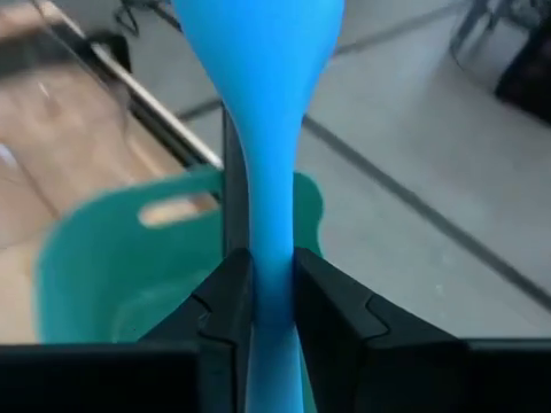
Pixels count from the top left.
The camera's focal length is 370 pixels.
So how far away from us is the spot at column 341, row 59 in this picture? Use a full sentence. Answer: The distance from the camera to the spot at column 341, row 59 comes out to 7.8 feet.
Is the spot at column 521, row 260 nearer the camera than the spot at column 490, row 107 is? Yes or no? Answer: Yes
Can you tell how far the spot at column 121, row 320 is from the camera? Use a full sentence. Answer: From where the picture was taken, the spot at column 121, row 320 is about 0.9 feet away.
Depth estimate for the spot at column 437, row 63, please. Use a full sentence. Answer: The distance between the lens and the spot at column 437, row 63 is 8.3 feet.
Looking at this photo, what's the depth of the spot at column 251, row 272? Use a full sentence. Answer: The distance from the camera to the spot at column 251, row 272 comes out to 0.3 feet.
What is the distance between the spot at column 240, row 123 and the spot at column 121, row 320, measured point to point? Use a full sentence. Answer: The real-world distance between the spot at column 240, row 123 and the spot at column 121, row 320 is approximately 0.8 feet.
